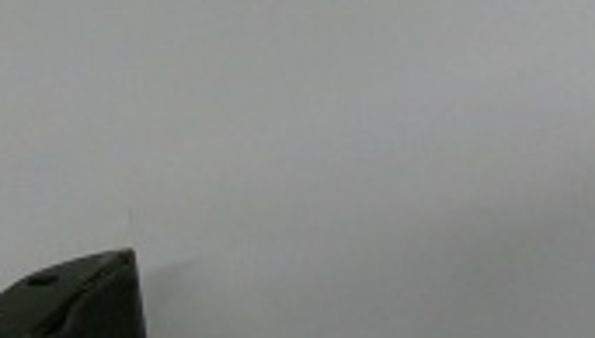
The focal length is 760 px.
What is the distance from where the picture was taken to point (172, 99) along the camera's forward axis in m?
0.138

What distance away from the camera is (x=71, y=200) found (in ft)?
0.429

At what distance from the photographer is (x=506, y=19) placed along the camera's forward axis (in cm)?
13.5

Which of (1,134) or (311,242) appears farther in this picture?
(1,134)

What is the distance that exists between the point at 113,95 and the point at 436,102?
5.6 cm

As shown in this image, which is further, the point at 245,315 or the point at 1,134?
the point at 1,134

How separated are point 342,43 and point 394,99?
16mm

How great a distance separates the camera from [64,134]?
0.453 feet

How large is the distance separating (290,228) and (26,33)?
66 millimetres

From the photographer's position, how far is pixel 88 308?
8.1 centimetres

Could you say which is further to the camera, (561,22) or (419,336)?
(561,22)

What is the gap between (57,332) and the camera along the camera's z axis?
0.250 ft

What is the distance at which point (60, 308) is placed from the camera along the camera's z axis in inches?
3.11

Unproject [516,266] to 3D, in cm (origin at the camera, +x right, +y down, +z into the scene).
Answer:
(3.3, 1.5, 11.0)

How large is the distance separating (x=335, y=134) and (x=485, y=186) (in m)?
0.027

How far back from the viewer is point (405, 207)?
0.390ft

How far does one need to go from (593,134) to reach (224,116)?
0.204ft

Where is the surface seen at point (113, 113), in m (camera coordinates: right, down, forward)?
(-0.031, -0.009, 0.139)

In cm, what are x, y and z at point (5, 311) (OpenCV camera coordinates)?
(-2.8, 1.4, 7.8)

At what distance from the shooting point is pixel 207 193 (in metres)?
0.127
